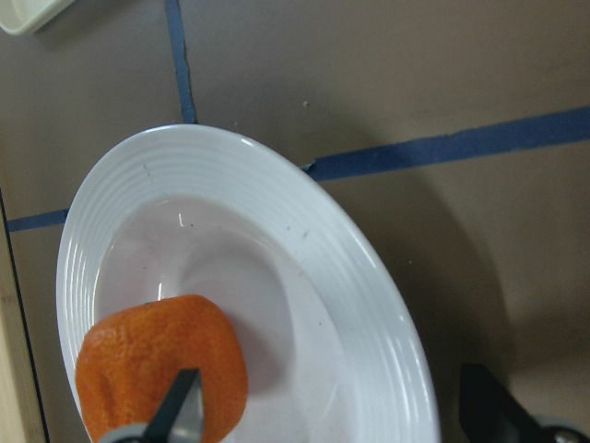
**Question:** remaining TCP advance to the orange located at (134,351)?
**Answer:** 0.7 cm.

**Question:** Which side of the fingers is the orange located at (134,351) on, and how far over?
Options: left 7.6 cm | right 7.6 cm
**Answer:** left 7.6 cm

